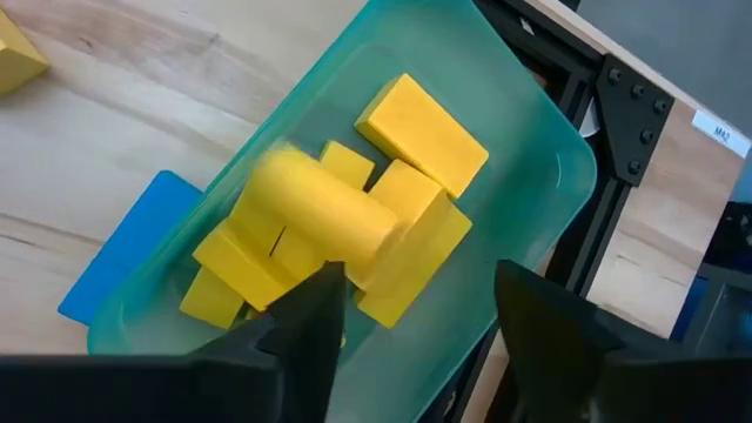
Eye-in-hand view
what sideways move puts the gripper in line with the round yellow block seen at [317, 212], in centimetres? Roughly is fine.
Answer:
left: 4 centimetres
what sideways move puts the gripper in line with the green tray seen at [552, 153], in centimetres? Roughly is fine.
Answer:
right: 7 centimetres
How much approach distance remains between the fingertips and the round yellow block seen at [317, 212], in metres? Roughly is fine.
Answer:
approx. 0.06 metres
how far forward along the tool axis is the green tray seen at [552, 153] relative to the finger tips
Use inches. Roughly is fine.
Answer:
approx. 4 inches
